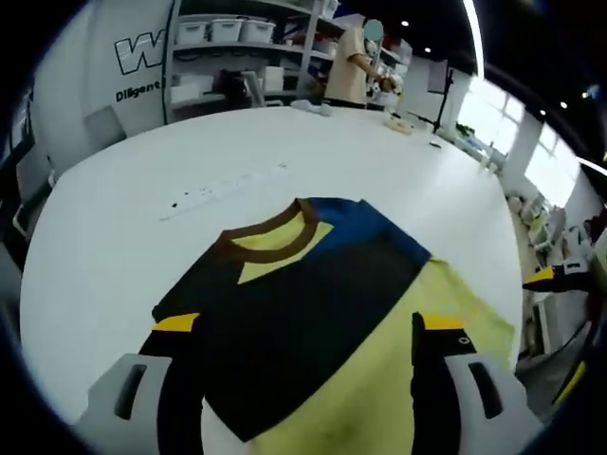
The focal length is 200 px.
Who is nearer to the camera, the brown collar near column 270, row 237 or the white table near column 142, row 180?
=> The brown collar.
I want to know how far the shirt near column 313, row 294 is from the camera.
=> About 0.198m.
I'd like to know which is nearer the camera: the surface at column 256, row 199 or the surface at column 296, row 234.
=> The surface at column 296, row 234.
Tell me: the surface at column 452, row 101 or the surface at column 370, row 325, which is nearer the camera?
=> The surface at column 370, row 325.
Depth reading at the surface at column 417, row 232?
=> About 0.310m.
